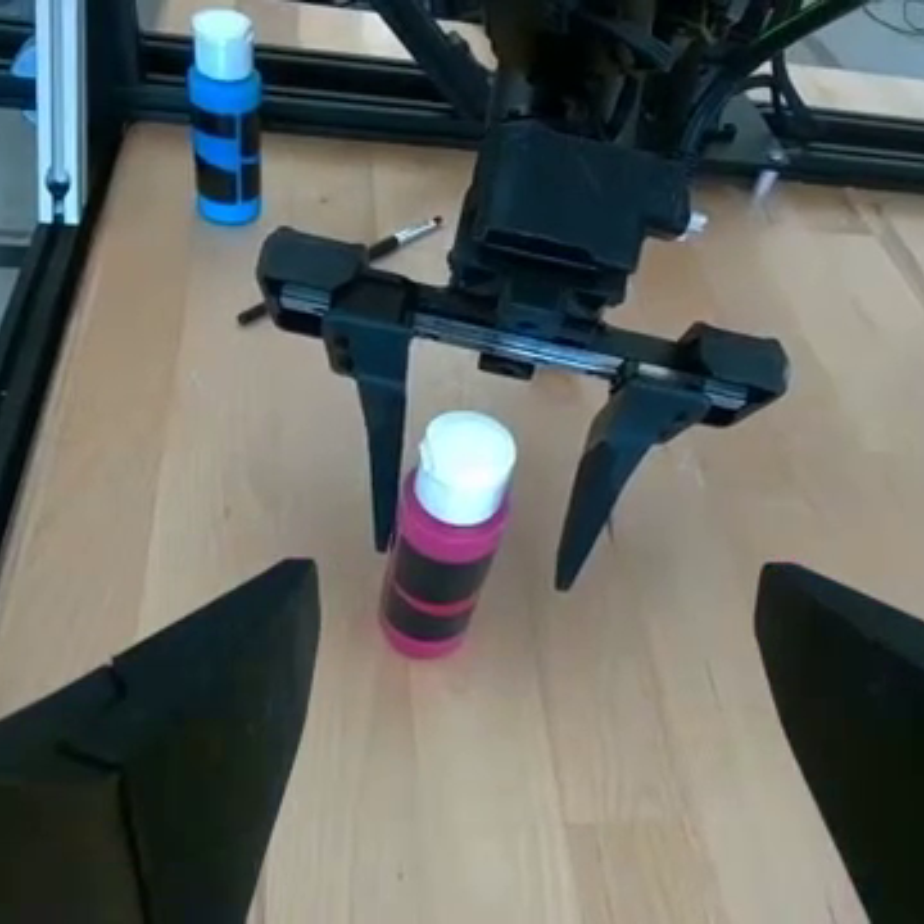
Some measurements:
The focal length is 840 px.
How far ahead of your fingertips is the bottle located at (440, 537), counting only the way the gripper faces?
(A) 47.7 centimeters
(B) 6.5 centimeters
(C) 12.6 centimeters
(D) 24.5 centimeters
(C) 12.6 centimeters
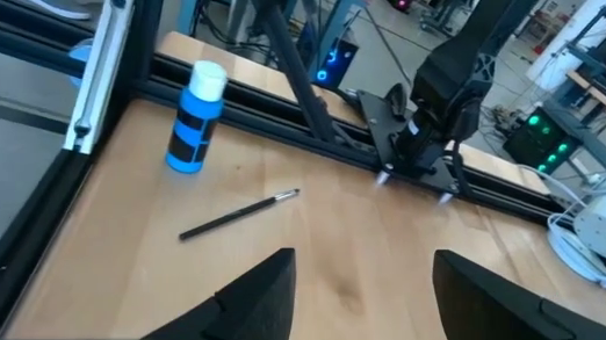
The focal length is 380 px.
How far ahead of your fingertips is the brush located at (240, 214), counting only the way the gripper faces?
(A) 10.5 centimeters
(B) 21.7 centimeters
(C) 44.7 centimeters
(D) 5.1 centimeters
(B) 21.7 centimeters
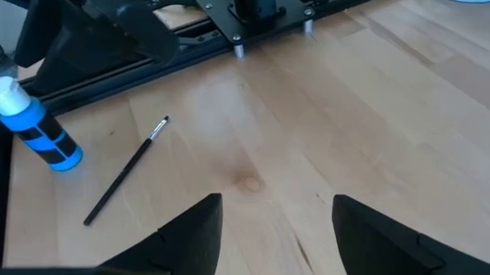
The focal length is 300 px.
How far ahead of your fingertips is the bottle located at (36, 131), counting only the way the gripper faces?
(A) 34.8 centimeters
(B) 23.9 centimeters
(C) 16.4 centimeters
(C) 16.4 centimeters
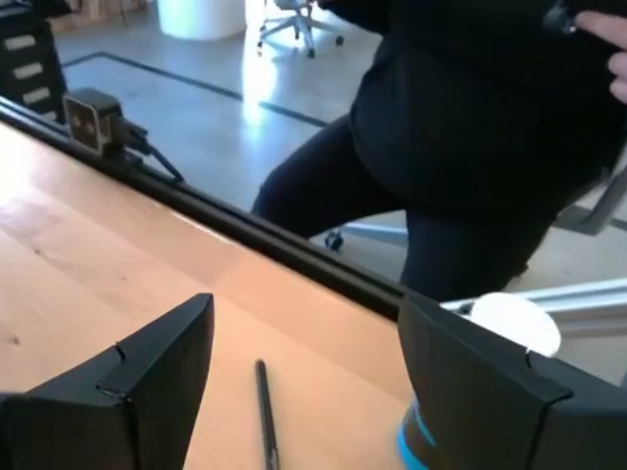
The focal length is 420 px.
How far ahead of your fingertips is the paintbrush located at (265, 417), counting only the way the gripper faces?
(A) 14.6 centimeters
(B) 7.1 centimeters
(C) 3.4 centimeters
(B) 7.1 centimeters
